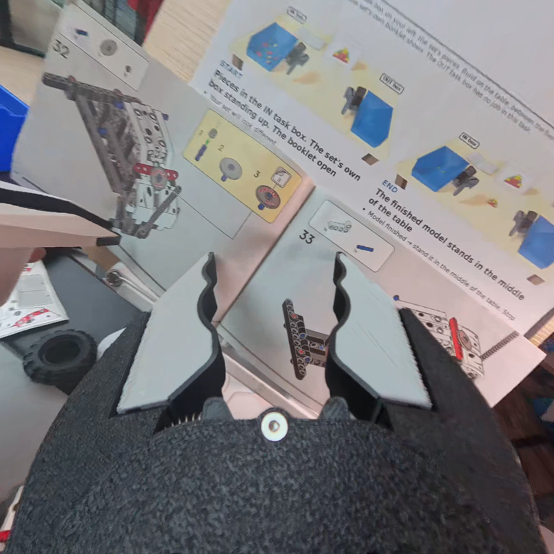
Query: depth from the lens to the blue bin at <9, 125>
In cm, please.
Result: 33.6 cm, roughly.
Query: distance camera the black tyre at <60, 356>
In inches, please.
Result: Looks like 9.7 in.
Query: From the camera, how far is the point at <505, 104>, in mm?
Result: 142 mm, roughly.
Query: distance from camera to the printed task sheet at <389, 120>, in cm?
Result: I'd estimate 14.7 cm.
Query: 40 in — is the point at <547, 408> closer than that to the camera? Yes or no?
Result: No
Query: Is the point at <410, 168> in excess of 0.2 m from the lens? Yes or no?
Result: No
